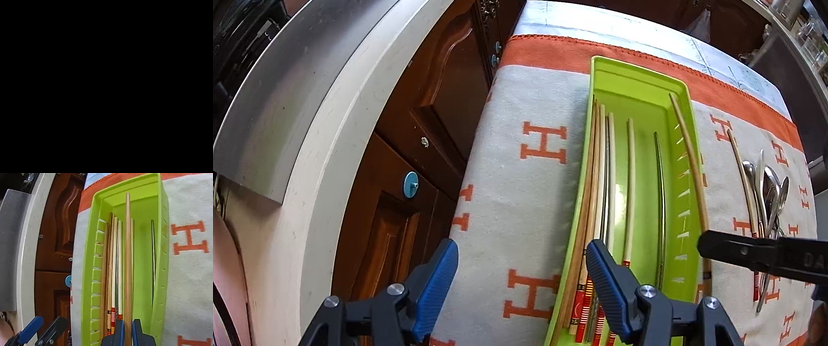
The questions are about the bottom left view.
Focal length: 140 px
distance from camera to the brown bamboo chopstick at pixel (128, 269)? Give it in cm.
13.1 centimeters
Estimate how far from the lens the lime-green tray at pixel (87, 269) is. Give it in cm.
21.8 centimeters
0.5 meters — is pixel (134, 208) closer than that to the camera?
Yes
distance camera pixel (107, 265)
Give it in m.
0.236 meters
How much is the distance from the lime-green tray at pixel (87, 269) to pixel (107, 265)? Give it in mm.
36 millimeters
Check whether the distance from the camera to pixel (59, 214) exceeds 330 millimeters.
Yes
